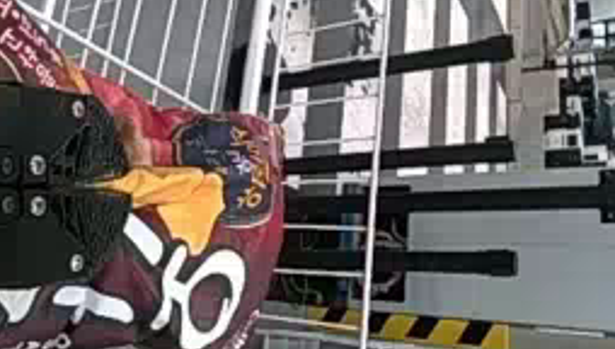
Please determine how far apart pixel 601,304 and pixel 444,221 are. In metres, please.
=> 0.53 m
Is it pixel 444,221 or pixel 492,258 that's farther from the camera?
=> Pixel 444,221
Pixel 432,323 and pixel 570,115: which one is nearer to the camera?
=> Pixel 432,323
Is the separation between pixel 601,304 and the camera under 1 m? True or false?
=> False
I'd like the distance from the camera to pixel 504,306. In metres, please.
=> 1.65 m
the depth at pixel 458,292 in metres?
=> 1.74 m
Between pixel 432,323 and pixel 458,292, what's the distance in metres?
=> 0.14 m
